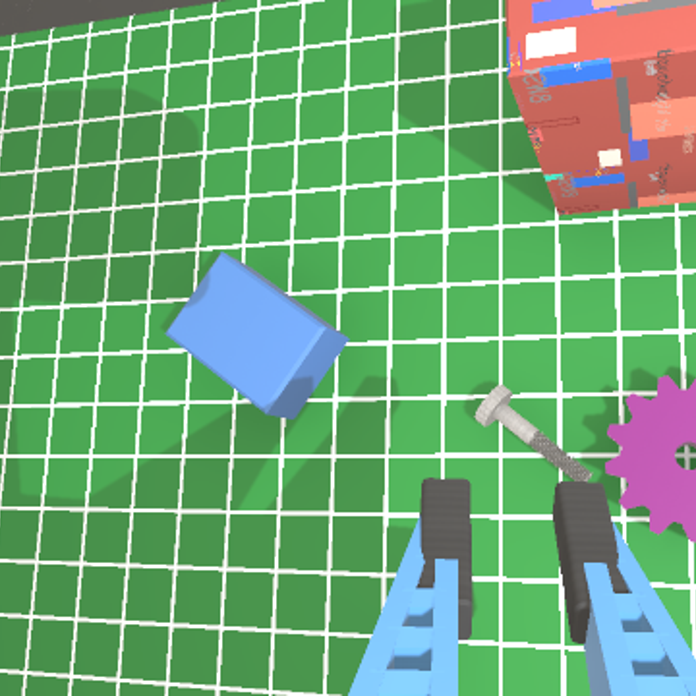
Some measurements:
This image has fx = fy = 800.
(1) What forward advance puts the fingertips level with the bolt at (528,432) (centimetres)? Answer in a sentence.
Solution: The axial distance from the jaws to the bolt at (528,432) is 10.4cm.
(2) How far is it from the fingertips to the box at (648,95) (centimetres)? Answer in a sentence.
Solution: Right now, the box at (648,95) is 11.1cm from the gripper tips.
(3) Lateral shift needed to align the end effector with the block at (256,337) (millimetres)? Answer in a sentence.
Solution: The side offset from the fingertips to the block at (256,337) works out to 77mm to the left.
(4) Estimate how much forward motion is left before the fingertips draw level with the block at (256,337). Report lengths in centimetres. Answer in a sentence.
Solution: Along where the gripper points, the separation between its tips and the block at (256,337) is 13.2cm.
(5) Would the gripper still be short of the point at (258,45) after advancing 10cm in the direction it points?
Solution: Yes.
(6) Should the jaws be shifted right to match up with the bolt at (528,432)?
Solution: Yes.
